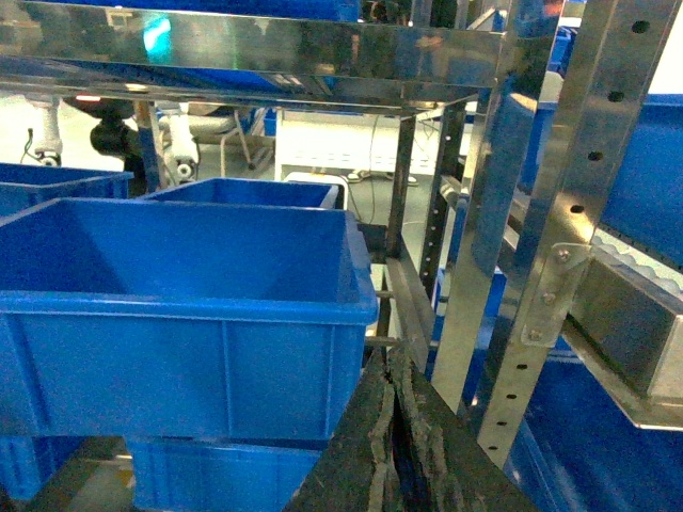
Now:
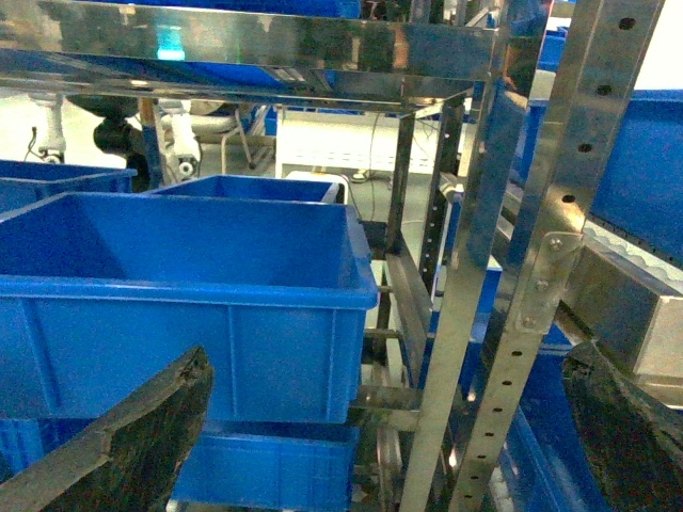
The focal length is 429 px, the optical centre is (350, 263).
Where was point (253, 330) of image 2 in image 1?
[249, 346]
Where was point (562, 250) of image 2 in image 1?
[570, 261]
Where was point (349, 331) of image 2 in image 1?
[348, 347]
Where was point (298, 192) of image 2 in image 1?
[296, 197]
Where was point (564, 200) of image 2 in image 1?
[572, 210]
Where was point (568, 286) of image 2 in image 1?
[576, 299]
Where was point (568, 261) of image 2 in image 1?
[576, 274]
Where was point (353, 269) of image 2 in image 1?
[353, 281]
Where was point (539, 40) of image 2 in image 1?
[549, 41]
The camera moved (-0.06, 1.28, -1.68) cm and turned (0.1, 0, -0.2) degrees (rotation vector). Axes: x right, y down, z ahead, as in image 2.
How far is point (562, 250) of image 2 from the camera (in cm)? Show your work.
Same point in image 1: (570, 261)
Lens distortion: small
Without the rotation = (570, 261) rotated by (-0.1, 0, 0.2) degrees = (570, 263)
Shift in y = 263 - 250 = 13 px
Pixels from centre = 263 - 263 = 0 px
Depth = (focal length * move down - pixels from centre * move ahead) / shift = (429 * 1.28 - 0 * (-1.68)) / 13 = (549.12 - 0) / 13 = 549.12 / 13 = 42.2 cm
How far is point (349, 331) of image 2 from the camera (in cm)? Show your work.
Same point in image 1: (348, 347)
Lens distortion: small
Without the rotation = (348, 347) rotated by (-0.1, 0, 0.2) degrees = (348, 348)
Shift in y = 348 - 331 = 17 px
Pixels from centre = 348 - 263 = 85 px
Depth = (focal length * move down - pixels from centre * move ahead) / shift = (429 * 1.28 - 85 * (-1.68)) / 17 = (549.12 - (-142.8)) / 17 = 691.92 / 17 = 40.7 cm
